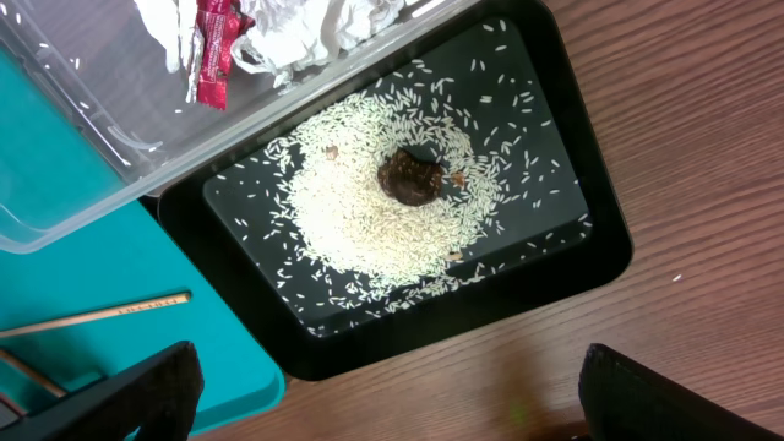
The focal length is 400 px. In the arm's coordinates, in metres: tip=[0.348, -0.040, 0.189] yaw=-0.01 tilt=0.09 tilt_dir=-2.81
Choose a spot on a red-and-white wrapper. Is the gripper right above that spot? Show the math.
Red-and-white wrapper: pixel (218, 22)
Where the gripper would land: (414, 144)
Offset right in the image ≈ -0.107 m
Offset up in the image ≈ 0.074 m
Image right, in the arm's axes = (cos(yaw), sin(yaw)) = (cos(-0.01), sin(-0.01)) = (1.000, -0.010)
Image up, in the arm's axes = (-sin(yaw), cos(yaw)) = (0.010, 1.000)
Move = offset right × image right + offset up × image up = -0.107 × (1.000, -0.010) + 0.074 × (0.010, 1.000) = (-0.106, 0.075) m
New position = tip + move = (0.348, -0.040) + (-0.106, 0.075) = (0.242, 0.035) m
Length of the move = √((-0.106)² + 0.075²) = 0.130 m
Lined up (within 0.02 m)? 0.130 ≥ 0.02, so no
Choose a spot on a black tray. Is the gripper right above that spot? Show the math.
Black tray: pixel (592, 259)
Where the gripper would land: (414, 144)
Offset right in the image ≈ 0.127 m
Offset up in the image ≈ -0.074 m
Image right, in the arm's axes = (cos(yaw), sin(yaw)) = (cos(-0.01), sin(-0.01)) = (1.000, -0.010)
Image up, in the arm's axes = (-sin(yaw), cos(yaw)) = (0.010, 1.000)
Move = offset right × image right + offset up × image up = 0.127 × (1.000, -0.010) + (-0.074) × (0.010, 1.000) = (0.126, -0.075) m
New position = tip + move = (0.348, -0.040) + (0.126, -0.075) = (0.474, -0.115) m
Length of the move = √(0.126² + (-0.075)²) = 0.147 m
Lined up (within 0.02 m)? 0.147 ≥ 0.02, so no
